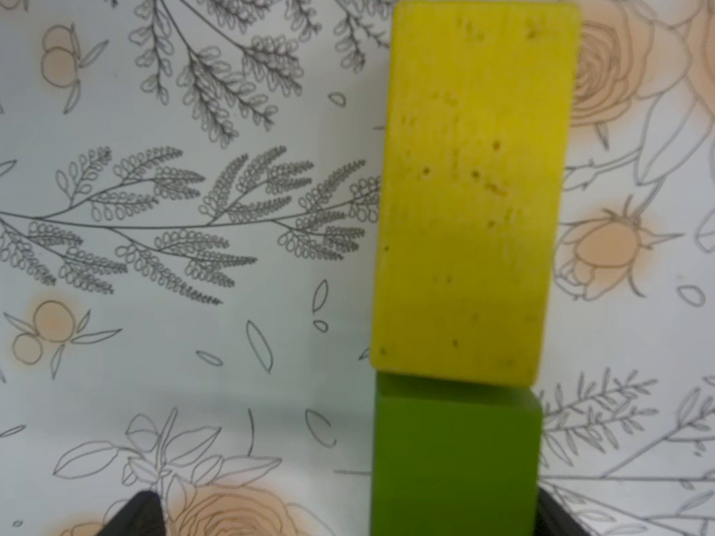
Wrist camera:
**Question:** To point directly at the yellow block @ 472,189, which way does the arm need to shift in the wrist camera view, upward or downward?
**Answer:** Up.

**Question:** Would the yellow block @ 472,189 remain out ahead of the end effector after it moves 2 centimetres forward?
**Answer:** No.

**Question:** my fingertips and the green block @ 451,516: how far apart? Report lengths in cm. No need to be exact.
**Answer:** About 3 centimetres.

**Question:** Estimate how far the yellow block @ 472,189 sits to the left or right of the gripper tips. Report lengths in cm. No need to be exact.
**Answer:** Right: 2 centimetres.

